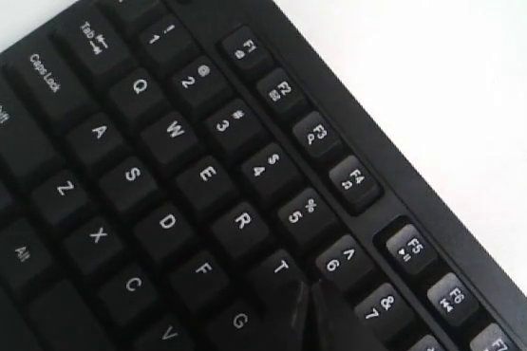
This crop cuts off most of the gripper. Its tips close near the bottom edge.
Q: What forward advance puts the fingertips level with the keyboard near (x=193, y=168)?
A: 4.4 centimeters
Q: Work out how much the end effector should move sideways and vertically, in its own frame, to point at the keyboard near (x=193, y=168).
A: 3.6 centimeters left, 3.3 centimeters up
